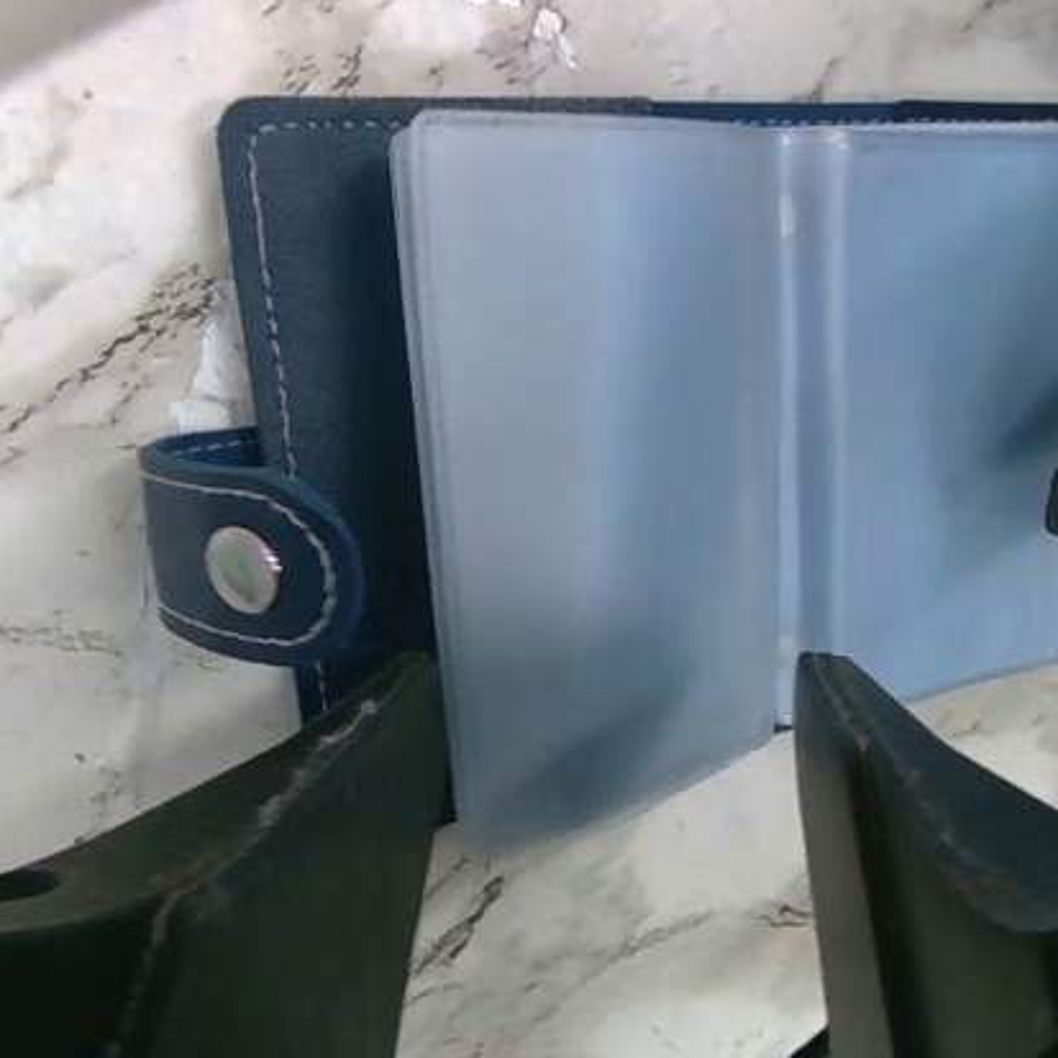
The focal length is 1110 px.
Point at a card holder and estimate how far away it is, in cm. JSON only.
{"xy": [762, 326], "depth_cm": 16.5}
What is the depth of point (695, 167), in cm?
15.2
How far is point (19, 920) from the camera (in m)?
0.061
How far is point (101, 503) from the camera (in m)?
0.143
